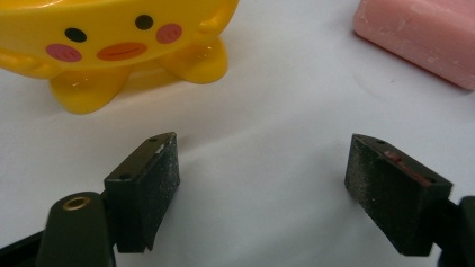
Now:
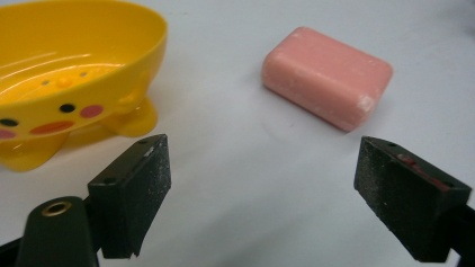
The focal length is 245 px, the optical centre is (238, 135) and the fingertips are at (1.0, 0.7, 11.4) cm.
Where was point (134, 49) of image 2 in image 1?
out of view
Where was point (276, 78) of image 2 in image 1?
[378, 19]
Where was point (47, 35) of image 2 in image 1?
out of view
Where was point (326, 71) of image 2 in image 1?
[458, 7]
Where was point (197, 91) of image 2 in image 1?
[272, 37]
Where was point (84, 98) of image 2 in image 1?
[165, 11]
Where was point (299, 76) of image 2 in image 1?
[417, 13]
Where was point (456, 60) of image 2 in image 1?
out of view
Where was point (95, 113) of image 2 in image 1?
[172, 37]
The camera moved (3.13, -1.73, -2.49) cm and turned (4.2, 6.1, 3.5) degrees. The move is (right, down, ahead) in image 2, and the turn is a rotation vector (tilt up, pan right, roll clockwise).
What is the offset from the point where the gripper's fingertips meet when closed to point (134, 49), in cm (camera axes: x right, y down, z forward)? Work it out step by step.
In image 1: out of view, so can't triangulate
Depth by eye ~ 14.4 cm
Right of the camera = (x - centre x) * depth / focal length = (134 - 238) * 14.4 / 245 = -6.1 cm
Down from the camera = (y - centre y) * depth / focal length = (49 - 135) * 14.4 / 245 = -5.1 cm
Offset = (right, down, depth) - fingertips = (-6.1, -5.1, 14.4) - (1.0, 0.7, 11.4) = (-7.1, -5.8, 3.0) cm
Would the fingertips close on that exact spot? no
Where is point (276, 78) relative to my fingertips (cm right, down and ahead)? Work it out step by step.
In image 1: (378, 19)
Lens distortion: small
With the camera's turn undone = (378, 19) rotated by (-4.2, -6.1, -3.5) degrees = (336, 39)
Parallax in x = 336 - 276 = 60 px
Pixels from centre = 336 - 238 = 98 px
Depth = (focal length * move right - pixels from centre * move ahead) / parallax = (245 * 3.13 - 98 * (-2.49)) / 60 = (766.85 - (-244.02)) / 60 = 1010.87 / 60 = 16.8 cm
Right of the camera = (x - centre x) * depth / focal length = (276 - 238) * 16.8 / 245 = 2.6 cm
Down from the camera = (y - centre y) * depth / focal length = (78 - 135) * 16.8 / 245 = -3.9 cm
Offset = (right, down, depth) - fingertips = (2.6, -3.9, 16.8) - (1.0, 0.7, 11.4) = (1.6, -4.6, 5.4) cm
Would the fingertips close on that exact spot? no
